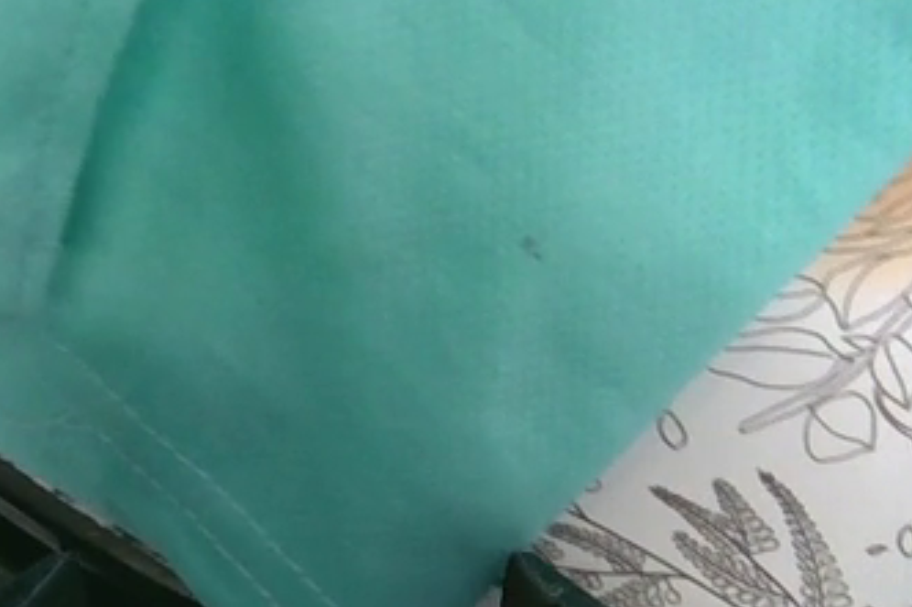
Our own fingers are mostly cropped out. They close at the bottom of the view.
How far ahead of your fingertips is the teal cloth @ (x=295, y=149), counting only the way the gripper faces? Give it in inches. about 1.3 inches
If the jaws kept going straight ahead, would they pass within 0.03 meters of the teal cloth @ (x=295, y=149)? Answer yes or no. no
